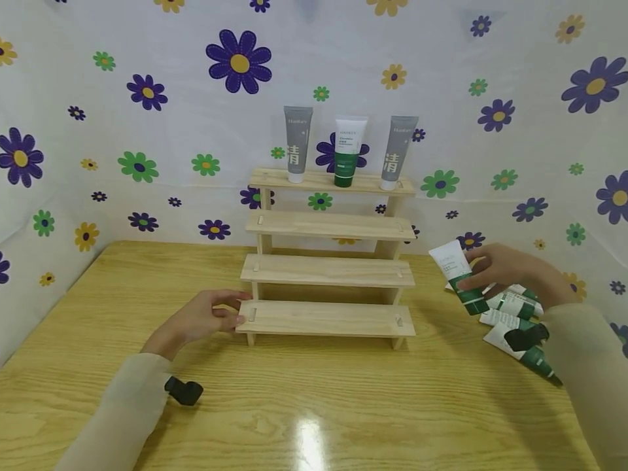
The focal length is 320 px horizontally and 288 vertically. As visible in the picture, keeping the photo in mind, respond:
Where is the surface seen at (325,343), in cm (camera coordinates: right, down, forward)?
(2.0, 20.9, 55.9)

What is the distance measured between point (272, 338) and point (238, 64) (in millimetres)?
495

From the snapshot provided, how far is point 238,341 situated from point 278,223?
0.24m

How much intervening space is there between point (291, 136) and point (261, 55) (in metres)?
0.14

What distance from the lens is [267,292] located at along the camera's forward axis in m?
0.65

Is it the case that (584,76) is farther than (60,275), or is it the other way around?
(60,275)

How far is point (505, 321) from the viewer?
1.951 ft

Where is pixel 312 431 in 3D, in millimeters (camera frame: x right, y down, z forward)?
(-2, 301, 445)

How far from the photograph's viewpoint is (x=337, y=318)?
549 mm

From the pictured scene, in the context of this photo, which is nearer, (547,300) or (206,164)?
(547,300)

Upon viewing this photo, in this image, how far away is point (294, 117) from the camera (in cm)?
50.6

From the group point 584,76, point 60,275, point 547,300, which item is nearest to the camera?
point 547,300

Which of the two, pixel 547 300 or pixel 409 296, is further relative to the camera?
pixel 409 296

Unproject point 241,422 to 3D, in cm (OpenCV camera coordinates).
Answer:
(-10.0, 29.1, 45.3)

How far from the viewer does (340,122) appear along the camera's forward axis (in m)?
0.51

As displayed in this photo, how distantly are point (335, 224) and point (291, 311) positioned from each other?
0.605 ft

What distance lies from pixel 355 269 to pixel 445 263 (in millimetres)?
152

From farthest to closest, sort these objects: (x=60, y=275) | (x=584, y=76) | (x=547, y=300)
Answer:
(x=60, y=275) > (x=584, y=76) > (x=547, y=300)

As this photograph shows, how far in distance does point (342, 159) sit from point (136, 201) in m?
0.46

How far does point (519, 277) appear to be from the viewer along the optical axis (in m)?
0.43

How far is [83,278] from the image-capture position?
0.68 m

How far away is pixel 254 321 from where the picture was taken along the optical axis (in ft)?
1.75

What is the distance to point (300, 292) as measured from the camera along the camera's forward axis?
0.65m
